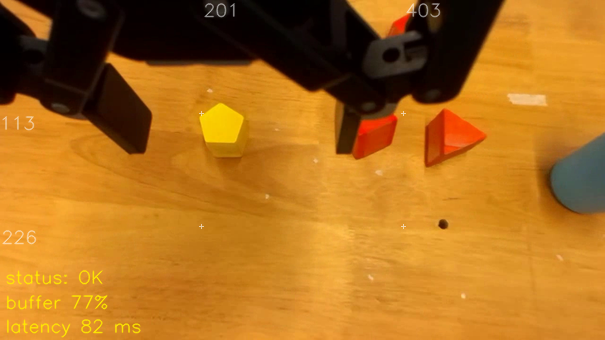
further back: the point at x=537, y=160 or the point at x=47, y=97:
The point at x=537, y=160.
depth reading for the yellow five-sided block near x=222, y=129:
12 inches.
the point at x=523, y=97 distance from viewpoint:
15 inches.
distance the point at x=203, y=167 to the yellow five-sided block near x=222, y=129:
2 inches.
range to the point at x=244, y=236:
13 inches.
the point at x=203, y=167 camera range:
13 inches.
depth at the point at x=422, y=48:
4 inches.
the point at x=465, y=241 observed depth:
13 inches.
